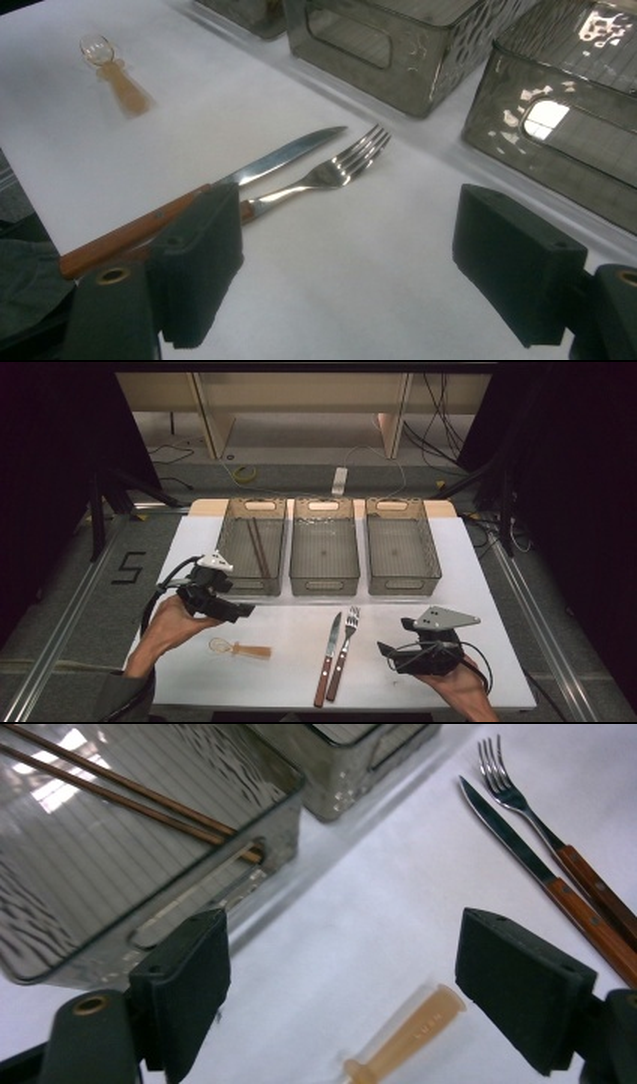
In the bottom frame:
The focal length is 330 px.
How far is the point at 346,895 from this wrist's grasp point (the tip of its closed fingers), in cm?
11.6

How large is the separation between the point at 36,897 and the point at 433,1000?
0.865ft

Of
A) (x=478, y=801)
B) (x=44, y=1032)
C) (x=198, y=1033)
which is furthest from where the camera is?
(x=478, y=801)

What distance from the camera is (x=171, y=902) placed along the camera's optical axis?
0.494 feet

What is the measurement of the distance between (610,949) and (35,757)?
438 mm

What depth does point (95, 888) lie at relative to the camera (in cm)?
21.5

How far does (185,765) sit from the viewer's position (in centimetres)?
25.3

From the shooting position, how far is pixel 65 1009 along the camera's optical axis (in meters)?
0.062

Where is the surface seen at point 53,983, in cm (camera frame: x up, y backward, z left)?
(-3.4, -13.7, 11.2)

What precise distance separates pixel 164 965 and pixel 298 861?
174 mm

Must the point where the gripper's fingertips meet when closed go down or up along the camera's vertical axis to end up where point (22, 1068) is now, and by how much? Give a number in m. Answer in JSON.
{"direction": "down", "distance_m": 0.022}

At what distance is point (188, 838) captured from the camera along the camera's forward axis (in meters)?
0.232

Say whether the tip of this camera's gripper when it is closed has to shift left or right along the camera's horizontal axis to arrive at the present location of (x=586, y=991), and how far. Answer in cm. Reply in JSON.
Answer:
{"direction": "right", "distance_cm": 4.3}

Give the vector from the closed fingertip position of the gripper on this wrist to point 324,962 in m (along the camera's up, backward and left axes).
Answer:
(-0.030, -0.098, 0.005)

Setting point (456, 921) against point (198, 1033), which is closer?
point (198, 1033)

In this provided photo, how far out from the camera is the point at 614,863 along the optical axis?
0.252 meters

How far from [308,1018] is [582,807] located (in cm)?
28.0

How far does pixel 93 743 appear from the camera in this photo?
0.837 ft

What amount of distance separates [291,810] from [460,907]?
0.138 meters

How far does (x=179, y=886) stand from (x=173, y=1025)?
0.305 feet

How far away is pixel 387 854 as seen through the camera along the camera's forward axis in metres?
0.241

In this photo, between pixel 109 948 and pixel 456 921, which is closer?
pixel 109 948

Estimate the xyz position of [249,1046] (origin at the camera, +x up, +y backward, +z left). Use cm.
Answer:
(-8.3, -19.1, 4.0)

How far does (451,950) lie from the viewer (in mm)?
219

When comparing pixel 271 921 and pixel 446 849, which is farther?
pixel 446 849

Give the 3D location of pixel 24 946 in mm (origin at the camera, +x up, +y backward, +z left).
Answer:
(-22, -165, 150)

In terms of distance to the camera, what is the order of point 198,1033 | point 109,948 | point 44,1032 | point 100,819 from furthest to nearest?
point 100,819, point 44,1032, point 109,948, point 198,1033
